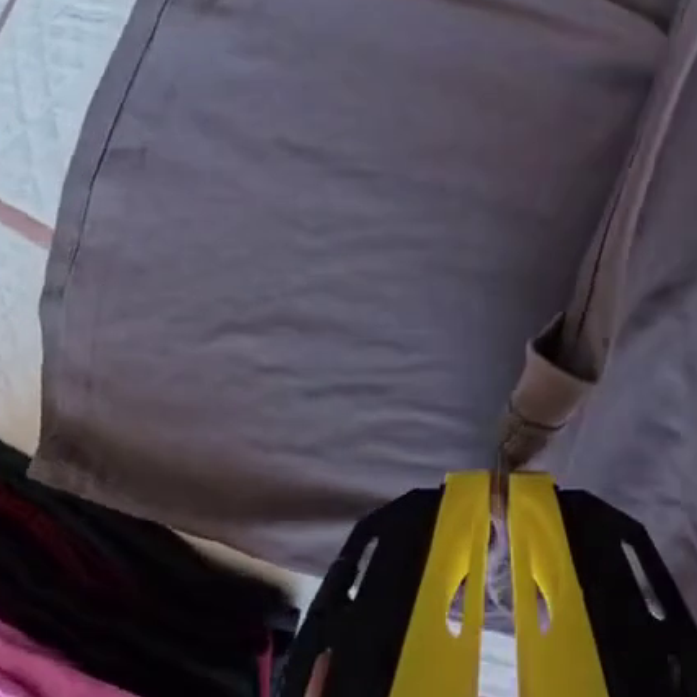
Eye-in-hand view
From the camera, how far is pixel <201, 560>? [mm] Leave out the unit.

293

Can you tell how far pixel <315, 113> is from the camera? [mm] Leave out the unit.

229

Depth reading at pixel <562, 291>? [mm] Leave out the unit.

223

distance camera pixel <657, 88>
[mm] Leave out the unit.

195

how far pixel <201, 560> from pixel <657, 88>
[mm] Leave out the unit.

398

